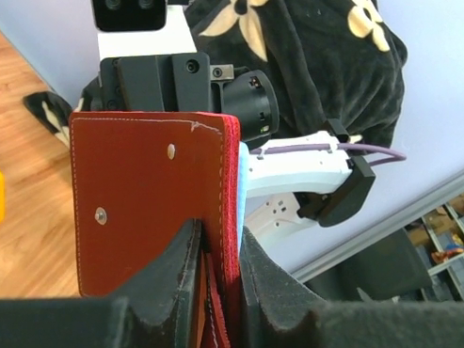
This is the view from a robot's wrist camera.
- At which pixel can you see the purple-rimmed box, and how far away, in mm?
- I can't answer that: there isn't a purple-rimmed box in the photo.
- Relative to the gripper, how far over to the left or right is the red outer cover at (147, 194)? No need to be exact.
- That's 28 millimeters to the left.
